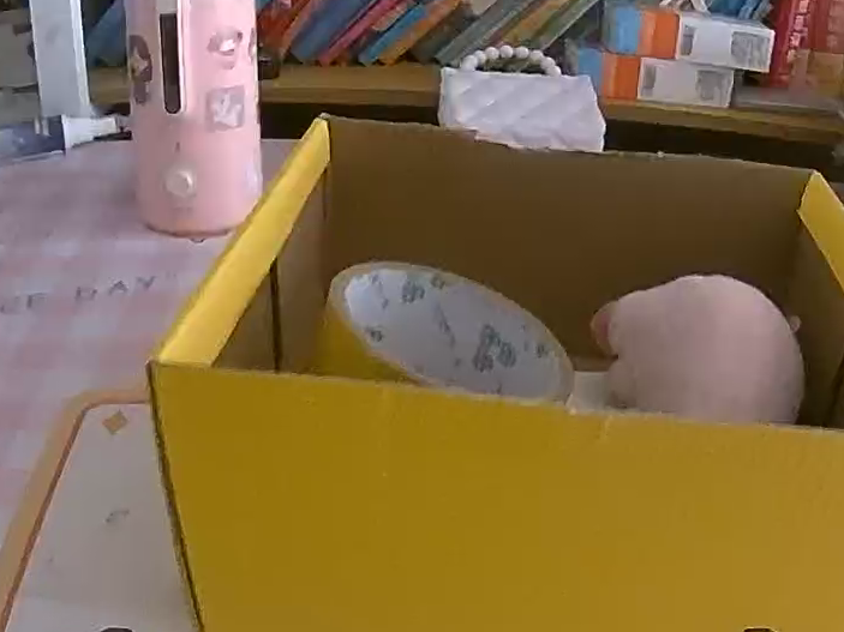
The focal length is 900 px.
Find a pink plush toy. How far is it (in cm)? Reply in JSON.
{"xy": [705, 366], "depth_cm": 32.1}
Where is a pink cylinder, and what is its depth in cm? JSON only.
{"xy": [191, 102], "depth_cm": 50.1}
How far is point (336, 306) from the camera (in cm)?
28.3
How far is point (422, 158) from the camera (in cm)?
40.0
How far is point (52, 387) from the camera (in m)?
0.416
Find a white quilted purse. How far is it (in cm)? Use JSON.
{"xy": [522, 106], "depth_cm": 64.7}
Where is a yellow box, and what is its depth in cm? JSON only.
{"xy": [562, 537], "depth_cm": 24.7}
